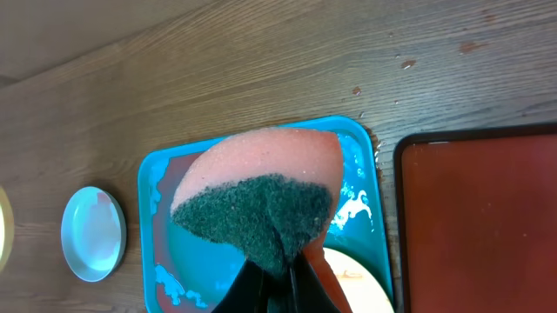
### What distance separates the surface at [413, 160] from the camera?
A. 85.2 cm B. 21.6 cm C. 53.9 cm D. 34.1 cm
D

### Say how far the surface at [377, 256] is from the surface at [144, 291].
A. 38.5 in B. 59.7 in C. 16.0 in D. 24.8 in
C

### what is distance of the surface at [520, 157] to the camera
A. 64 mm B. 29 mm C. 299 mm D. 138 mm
C

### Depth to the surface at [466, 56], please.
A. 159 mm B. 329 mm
B

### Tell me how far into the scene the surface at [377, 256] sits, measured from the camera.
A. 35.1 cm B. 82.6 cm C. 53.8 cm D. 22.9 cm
A

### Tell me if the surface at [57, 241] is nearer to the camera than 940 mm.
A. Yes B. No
A

